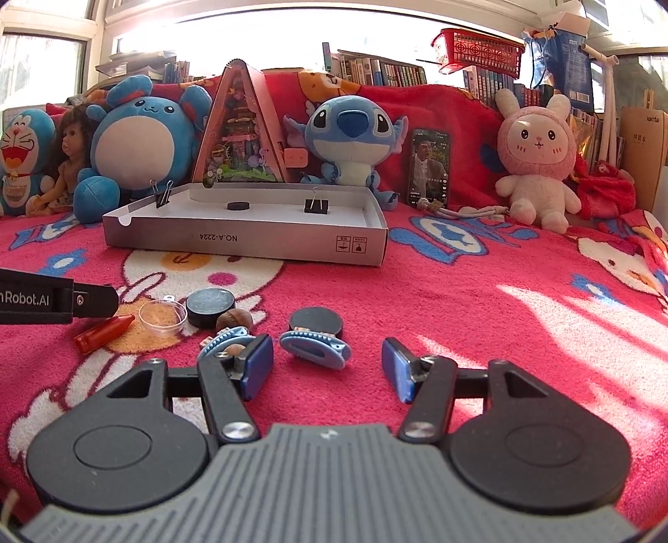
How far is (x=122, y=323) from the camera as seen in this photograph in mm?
161

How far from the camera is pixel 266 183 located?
47.7cm

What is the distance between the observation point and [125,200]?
44.9 cm

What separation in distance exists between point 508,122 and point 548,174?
12.7 cm

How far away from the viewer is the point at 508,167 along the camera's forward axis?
516 millimetres

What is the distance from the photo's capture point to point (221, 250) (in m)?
0.280

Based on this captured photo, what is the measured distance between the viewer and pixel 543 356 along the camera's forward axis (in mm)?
163

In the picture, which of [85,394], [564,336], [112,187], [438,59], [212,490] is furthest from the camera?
[438,59]

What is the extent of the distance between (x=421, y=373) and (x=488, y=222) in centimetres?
44.1

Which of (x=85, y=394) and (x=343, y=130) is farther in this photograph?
(x=343, y=130)

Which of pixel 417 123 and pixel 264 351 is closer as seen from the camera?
pixel 264 351

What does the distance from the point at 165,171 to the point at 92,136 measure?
0.197 metres

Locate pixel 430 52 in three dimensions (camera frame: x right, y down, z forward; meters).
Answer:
(0.253, -0.535, 0.618)

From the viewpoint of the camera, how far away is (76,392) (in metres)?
0.112

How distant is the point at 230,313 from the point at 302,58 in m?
0.766

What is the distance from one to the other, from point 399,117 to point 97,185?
538 mm

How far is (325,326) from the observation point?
18.7cm

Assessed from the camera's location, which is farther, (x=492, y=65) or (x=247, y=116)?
(x=492, y=65)

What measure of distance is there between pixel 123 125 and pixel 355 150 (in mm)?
390

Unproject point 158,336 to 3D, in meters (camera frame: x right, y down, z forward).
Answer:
(-0.106, 0.043, 0.167)

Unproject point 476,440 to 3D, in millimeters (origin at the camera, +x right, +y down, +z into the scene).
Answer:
(29, 34, 49)

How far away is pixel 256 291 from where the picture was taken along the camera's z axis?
0.228 m

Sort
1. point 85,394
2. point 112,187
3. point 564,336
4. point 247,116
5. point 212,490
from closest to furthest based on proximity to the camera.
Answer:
1. point 212,490
2. point 85,394
3. point 564,336
4. point 112,187
5. point 247,116
